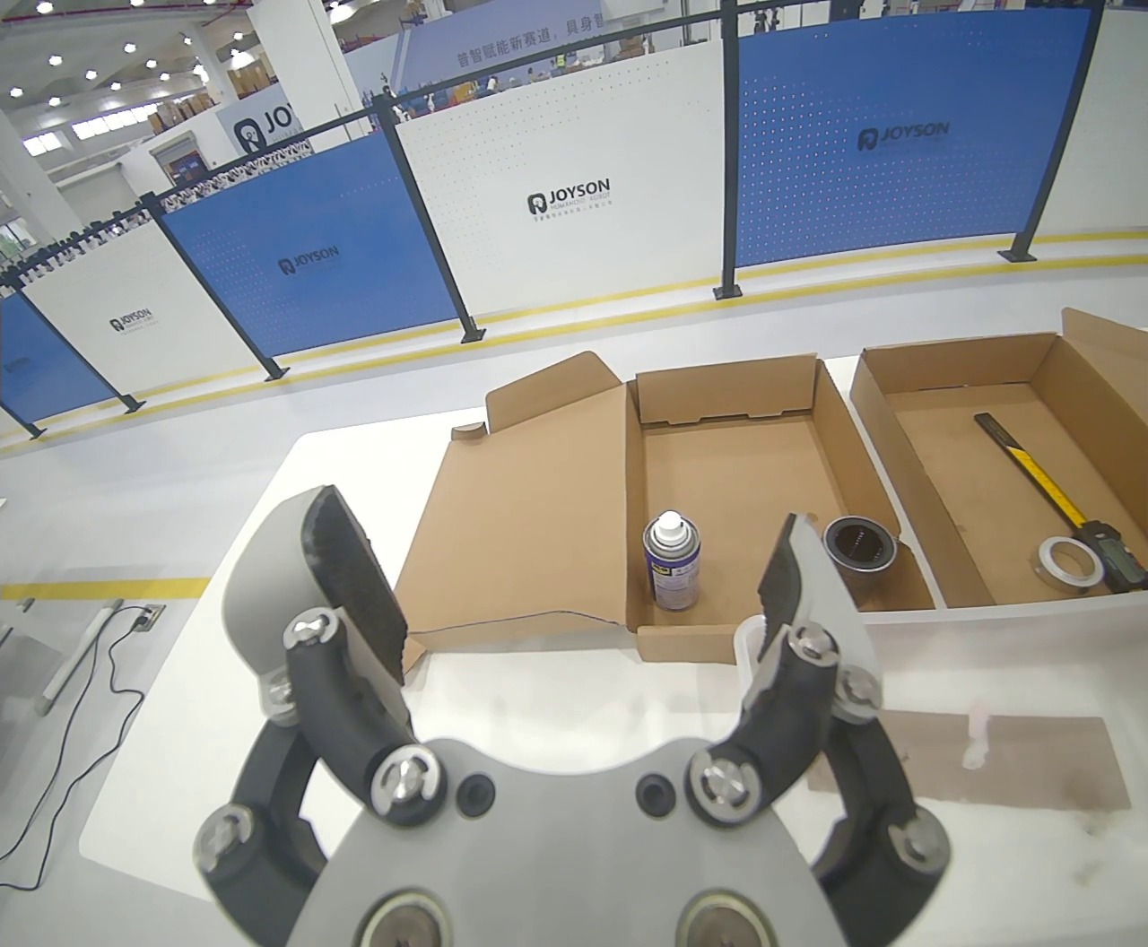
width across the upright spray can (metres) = 0.042
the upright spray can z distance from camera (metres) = 0.325
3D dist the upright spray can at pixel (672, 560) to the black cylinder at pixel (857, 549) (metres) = 0.149
